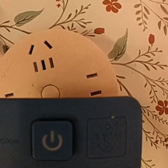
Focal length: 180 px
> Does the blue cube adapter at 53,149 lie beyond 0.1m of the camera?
No
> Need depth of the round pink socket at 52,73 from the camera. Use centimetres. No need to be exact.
13
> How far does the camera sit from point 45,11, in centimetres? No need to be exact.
16
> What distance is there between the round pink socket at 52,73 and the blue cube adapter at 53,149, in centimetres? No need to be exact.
8
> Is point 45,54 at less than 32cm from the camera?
Yes
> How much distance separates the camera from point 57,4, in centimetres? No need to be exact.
16
